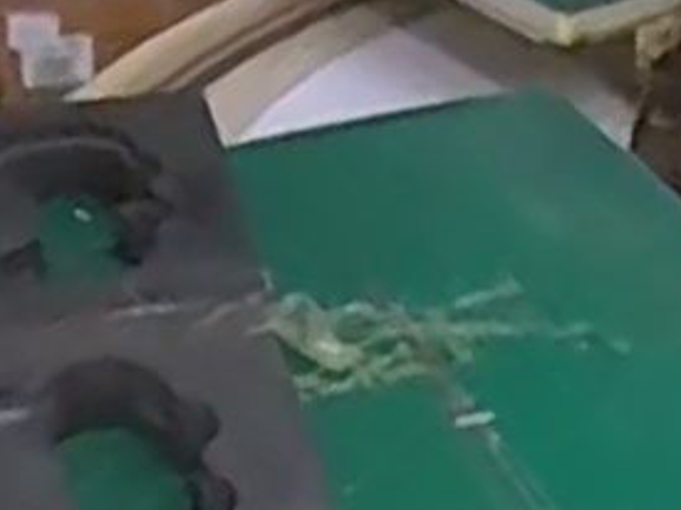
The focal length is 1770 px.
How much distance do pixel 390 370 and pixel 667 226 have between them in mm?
143

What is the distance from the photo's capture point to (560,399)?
693 mm

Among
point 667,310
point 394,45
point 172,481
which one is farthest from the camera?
point 394,45

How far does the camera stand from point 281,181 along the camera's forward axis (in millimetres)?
834

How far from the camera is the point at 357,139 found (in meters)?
0.874

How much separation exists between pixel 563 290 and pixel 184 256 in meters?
0.159

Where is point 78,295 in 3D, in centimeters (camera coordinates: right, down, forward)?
(-10.7, 1.7, 72.8)

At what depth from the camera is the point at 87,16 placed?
2.428 metres

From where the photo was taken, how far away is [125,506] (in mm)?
618

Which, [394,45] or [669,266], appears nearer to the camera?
[669,266]

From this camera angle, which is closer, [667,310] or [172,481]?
[172,481]

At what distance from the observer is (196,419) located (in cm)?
63.4

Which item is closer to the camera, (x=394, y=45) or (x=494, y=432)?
(x=494, y=432)

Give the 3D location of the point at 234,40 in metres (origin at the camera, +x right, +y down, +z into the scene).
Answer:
(-0.075, -0.151, 1.257)

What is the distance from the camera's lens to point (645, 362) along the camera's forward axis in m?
0.707

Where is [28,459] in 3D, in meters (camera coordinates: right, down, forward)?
(-0.111, 0.073, 0.635)

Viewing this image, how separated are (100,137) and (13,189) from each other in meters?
0.060

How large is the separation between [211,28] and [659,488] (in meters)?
0.708

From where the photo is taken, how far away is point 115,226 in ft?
2.626

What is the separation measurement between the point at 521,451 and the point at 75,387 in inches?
6.67

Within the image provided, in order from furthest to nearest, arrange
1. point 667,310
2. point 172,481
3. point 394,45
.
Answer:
point 394,45, point 667,310, point 172,481

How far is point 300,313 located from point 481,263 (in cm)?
9.1

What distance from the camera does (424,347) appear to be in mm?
727
